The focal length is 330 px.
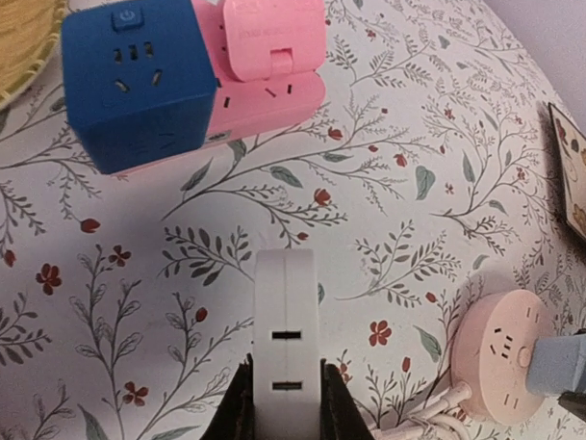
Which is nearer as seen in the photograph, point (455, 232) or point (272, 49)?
point (272, 49)

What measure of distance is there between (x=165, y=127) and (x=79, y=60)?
0.046m

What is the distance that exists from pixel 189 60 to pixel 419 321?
0.652 ft

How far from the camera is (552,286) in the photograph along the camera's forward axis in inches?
9.91

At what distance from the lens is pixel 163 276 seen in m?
0.167

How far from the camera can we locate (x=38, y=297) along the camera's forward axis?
14.1cm

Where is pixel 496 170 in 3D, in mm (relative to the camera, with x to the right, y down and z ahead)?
(199, -47, 275)

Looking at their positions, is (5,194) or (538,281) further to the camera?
(538,281)

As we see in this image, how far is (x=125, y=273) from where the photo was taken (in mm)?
161

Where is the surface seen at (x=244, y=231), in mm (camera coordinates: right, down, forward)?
(-28, 7, 188)

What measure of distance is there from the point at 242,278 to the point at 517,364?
19.7 cm

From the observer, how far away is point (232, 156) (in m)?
0.202

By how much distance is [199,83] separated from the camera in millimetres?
113

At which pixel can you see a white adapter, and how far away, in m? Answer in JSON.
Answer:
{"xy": [285, 343], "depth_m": 0.077}

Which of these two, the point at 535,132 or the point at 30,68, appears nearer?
the point at 30,68

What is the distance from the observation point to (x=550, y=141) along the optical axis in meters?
0.341

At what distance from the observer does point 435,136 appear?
0.863 feet

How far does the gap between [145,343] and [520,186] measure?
1.148ft
